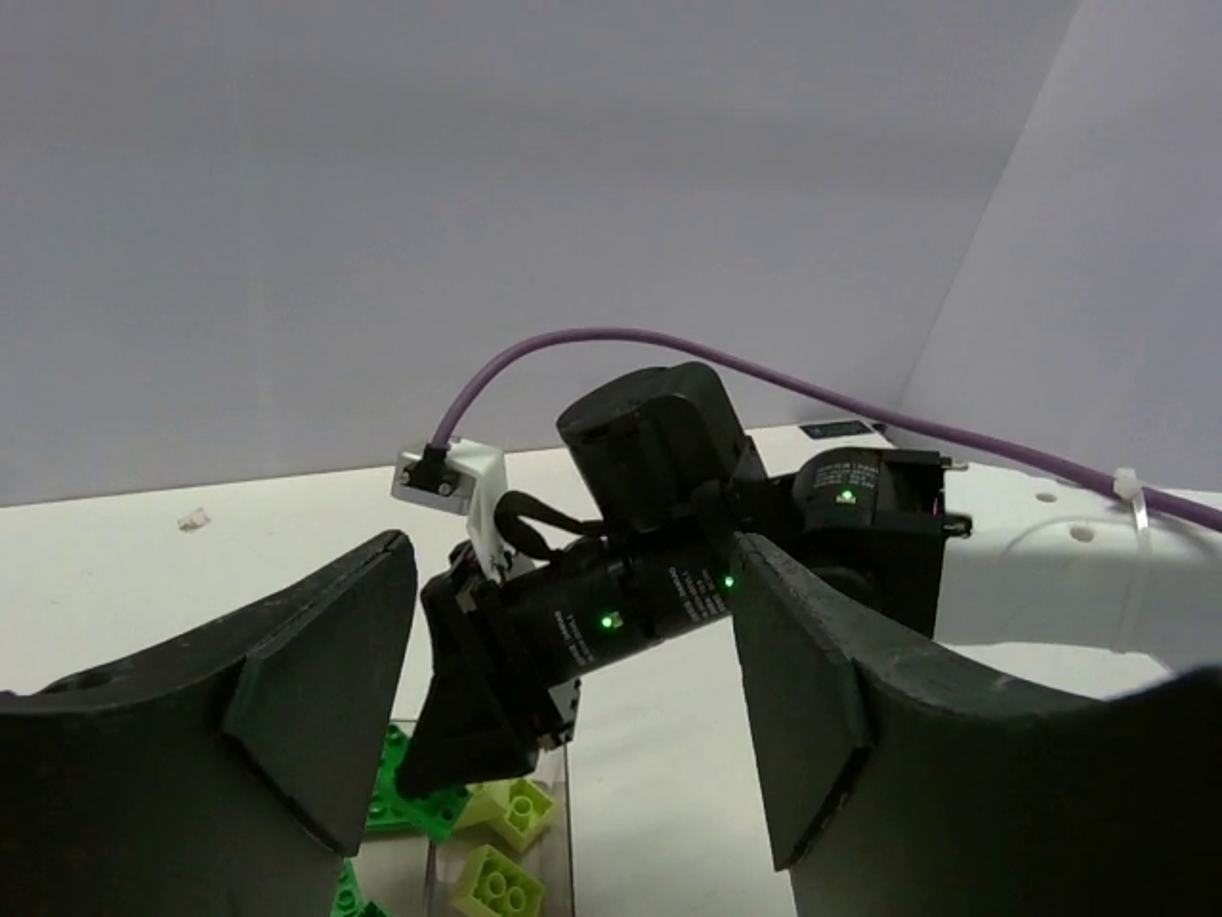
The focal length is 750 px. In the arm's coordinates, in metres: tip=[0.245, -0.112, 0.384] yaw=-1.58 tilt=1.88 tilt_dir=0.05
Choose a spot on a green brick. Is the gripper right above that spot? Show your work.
Green brick: at (493, 887)
Where the gripper would land: below the image
Error right in the image ≈ 0.006 m
Error up in the image ≈ 0.118 m
Image right, in the arm's axes = (cos(yaw), sin(yaw)) = (cos(-1.58), sin(-1.58)) = (-0.009, -1.000)
Image up, in the arm's axes = (-sin(yaw), cos(yaw)) = (1.000, -0.009)
Move = error right × image right + error up × image up = 0.006 × (-0.009, -1.000) + 0.118 × (1.000, -0.009) = (0.118, -0.007) m
New position = tip + move = (0.245, -0.112) + (0.118, -0.007) = (0.363, -0.119) m
Length of the move = √(0.118² + (-0.007)²) = 0.118 m
Lined up (within 0.02 m)? 0.118 ≥ 0.02, so no
